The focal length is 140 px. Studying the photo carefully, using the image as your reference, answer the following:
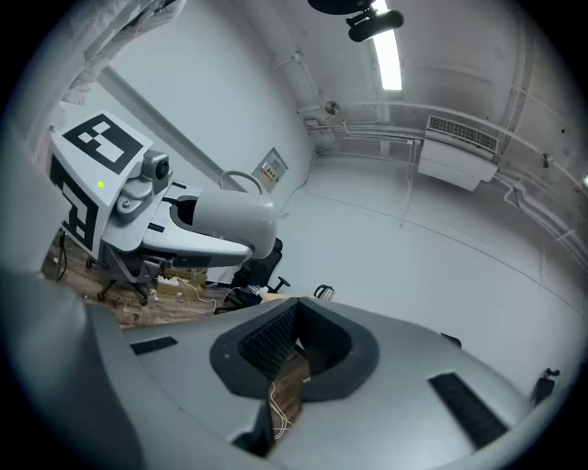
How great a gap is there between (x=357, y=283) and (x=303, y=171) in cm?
201.4

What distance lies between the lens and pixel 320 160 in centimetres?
255.0

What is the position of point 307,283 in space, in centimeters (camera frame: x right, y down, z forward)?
(15.4, 66.7, 172.6)

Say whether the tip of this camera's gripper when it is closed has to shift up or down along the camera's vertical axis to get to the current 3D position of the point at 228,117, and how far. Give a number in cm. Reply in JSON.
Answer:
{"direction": "up", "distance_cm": 136.3}

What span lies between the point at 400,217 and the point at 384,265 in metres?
0.66

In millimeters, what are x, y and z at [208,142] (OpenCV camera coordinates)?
(-941, -961, 1199)

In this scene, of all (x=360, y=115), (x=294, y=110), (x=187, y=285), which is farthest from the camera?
(x=294, y=110)

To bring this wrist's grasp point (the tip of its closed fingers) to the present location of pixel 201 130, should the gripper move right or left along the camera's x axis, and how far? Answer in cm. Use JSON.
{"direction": "left", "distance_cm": 97.5}

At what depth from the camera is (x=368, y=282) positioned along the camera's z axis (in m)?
1.40

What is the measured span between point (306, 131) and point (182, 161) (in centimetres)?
196.3

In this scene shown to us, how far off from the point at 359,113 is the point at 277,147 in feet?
4.23

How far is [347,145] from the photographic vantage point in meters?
2.12

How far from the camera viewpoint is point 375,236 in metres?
1.57

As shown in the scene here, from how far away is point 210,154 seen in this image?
1.27 meters

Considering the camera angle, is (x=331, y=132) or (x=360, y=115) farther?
(x=331, y=132)

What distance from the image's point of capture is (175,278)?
113.0cm

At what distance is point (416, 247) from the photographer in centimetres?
128.3

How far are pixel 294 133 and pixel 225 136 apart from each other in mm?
1125

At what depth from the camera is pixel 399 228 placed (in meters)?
1.46

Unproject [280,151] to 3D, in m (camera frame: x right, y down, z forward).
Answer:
(-0.221, -1.214, 1.907)

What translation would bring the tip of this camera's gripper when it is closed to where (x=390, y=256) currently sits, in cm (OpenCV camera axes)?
(109.1, 23.3, 129.3)

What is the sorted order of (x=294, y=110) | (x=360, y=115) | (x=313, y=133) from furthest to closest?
(x=313, y=133), (x=294, y=110), (x=360, y=115)

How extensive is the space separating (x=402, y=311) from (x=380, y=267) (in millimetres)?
537

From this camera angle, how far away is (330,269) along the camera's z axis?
5.467ft

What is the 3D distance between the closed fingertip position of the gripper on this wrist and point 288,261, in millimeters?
1914

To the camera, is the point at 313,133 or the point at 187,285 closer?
the point at 187,285
